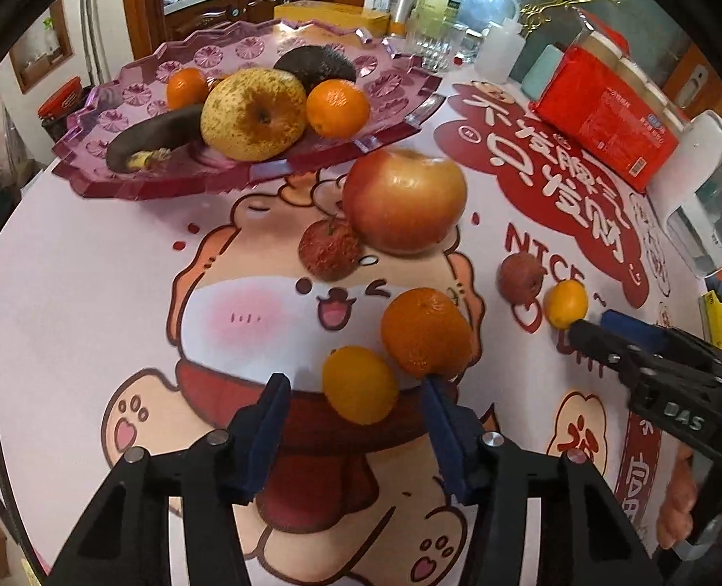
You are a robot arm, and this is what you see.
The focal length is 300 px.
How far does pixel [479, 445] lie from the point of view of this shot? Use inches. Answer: 2.7
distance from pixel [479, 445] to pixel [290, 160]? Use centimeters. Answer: 11.5
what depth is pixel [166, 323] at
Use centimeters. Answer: 13.6
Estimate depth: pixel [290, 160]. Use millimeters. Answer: 105
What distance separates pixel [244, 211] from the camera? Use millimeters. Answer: 173
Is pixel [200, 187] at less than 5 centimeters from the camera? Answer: No
